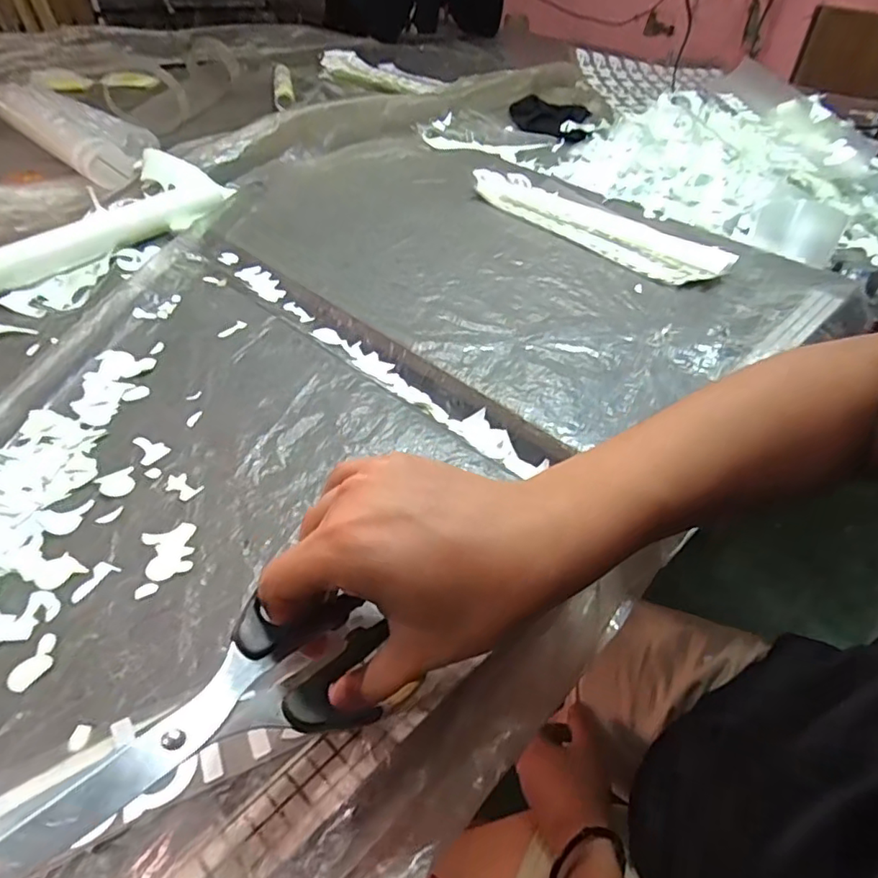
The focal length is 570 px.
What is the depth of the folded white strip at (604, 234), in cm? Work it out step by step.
Endpoints: (473, 186), (720, 276)
Real size ≈ 31.2 cm
Apparent size = √((720 - 473)² + (276 - 186)²) = 263 px
Depth = focal length × real size / apparent size = 570 × 31.2 / 263 = 67.6 cm
